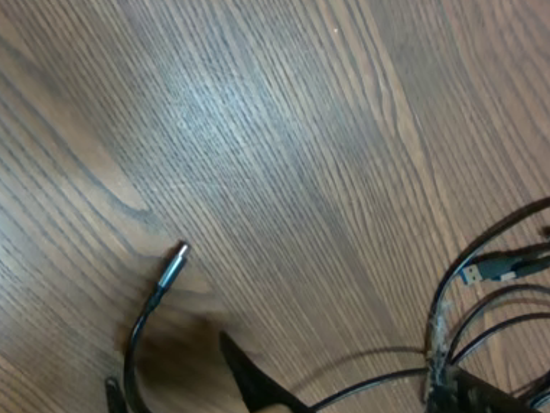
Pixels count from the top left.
Prompt: I'd like the distance from the camera to pixel (9, 100). (in millimeters) Answer in a sentence.
Response: The estimated depth of pixel (9, 100) from the camera is 209 mm.

Prompt: How far back from the lens is pixel (95, 159) in millimeters? Answer in a sentence.
Response: Looking through the camera, pixel (95, 159) is about 234 mm away.

Prompt: What is the distance between the camera and pixel (339, 51) in millimeters? Answer in a sentence.
Response: The depth of pixel (339, 51) is 266 mm.

Prompt: I'd like to know which is nearer the camera: pixel (280, 155) or pixel (436, 266). Answer in a sentence.
Response: Of pixel (280, 155) and pixel (436, 266), the one in front from the camera's view is pixel (280, 155).

Prompt: What depth would a depth sensor at the camera report for pixel (273, 159) in millimeters? Answer in a sentence.
Response: From the lens, pixel (273, 159) is about 273 mm away.

Prompt: Give me the range from the camera to pixel (204, 234). (in millimeters) Answer in a sentence.
Response: The camera sees pixel (204, 234) at a depth of 272 mm.

